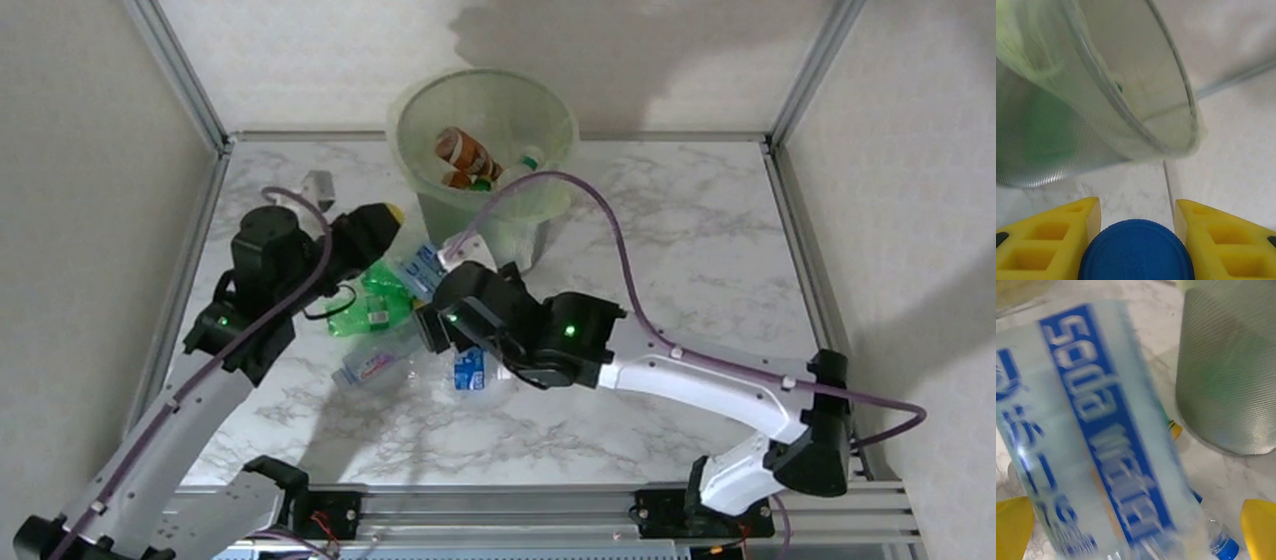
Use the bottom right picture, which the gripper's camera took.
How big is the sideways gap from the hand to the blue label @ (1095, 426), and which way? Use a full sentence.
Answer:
Measured left/right from the fingertips, the blue label @ (1095, 426) sits 1.3 centimetres to the left.
